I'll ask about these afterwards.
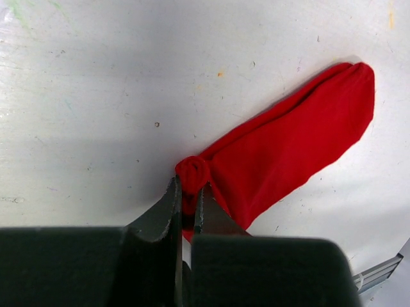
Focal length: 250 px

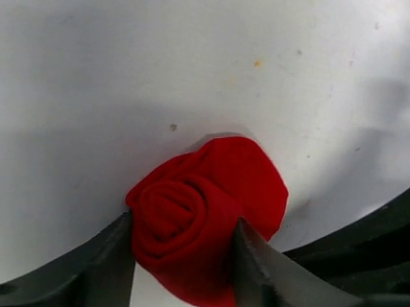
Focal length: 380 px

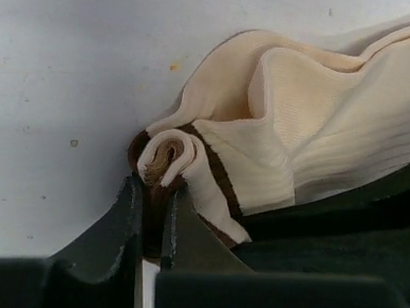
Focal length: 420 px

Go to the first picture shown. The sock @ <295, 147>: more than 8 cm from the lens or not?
Yes
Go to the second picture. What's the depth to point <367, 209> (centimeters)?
25.2 cm
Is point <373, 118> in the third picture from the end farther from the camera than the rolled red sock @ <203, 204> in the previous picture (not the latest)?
Yes
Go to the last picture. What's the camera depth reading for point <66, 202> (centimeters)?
14.9 cm
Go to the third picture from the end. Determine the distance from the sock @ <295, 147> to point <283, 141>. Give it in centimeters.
1.5 cm
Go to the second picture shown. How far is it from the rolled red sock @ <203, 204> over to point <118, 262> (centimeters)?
4.2 cm
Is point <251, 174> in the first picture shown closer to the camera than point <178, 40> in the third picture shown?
No
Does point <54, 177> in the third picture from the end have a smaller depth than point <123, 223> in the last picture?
No
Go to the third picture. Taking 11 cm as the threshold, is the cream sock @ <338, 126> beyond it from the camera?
Yes
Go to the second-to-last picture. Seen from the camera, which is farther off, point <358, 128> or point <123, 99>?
Point <358, 128>
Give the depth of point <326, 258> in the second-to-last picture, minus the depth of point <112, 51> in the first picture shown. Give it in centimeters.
6.4 cm
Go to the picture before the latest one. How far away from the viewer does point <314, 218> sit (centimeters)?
22.3 cm
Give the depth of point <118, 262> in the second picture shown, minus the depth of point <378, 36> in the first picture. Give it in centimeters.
-7.8 cm
